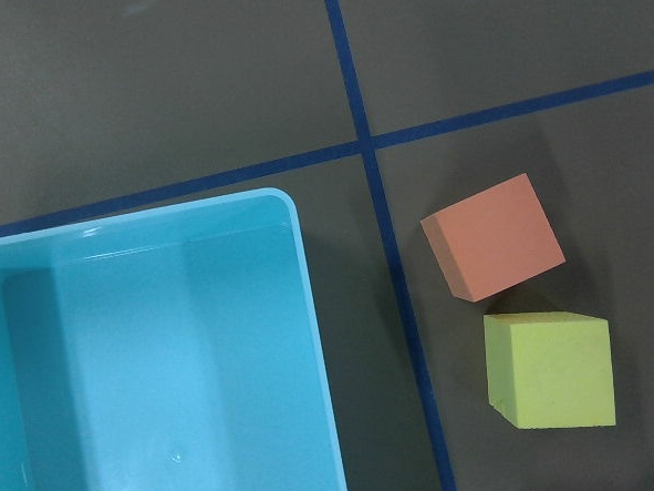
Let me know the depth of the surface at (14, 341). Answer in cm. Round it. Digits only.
38
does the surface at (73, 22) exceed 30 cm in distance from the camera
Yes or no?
yes
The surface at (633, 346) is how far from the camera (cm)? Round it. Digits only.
37
